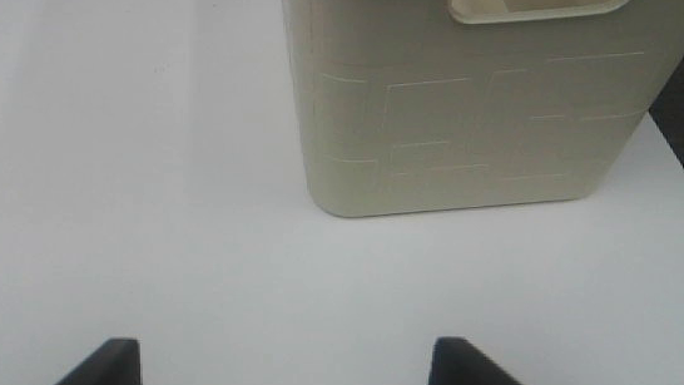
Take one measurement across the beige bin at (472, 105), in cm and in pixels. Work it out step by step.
True size ≈ 20.4 cm
Edge pixels: (293, 80), (667, 80)
Size in pixels = 667 − 293 = 374 px
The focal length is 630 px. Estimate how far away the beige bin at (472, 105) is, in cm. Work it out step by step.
Depth = focal length × true size / size in pixels = 630 × 20.4 / 374 = 34.4 cm
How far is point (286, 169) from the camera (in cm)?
48.1
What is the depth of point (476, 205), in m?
0.437
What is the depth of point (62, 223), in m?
0.451
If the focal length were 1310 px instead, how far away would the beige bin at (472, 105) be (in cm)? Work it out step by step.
Depth = focal length × true size / size in pixels = 1310 × 20.4 / 374 = 71.5 cm
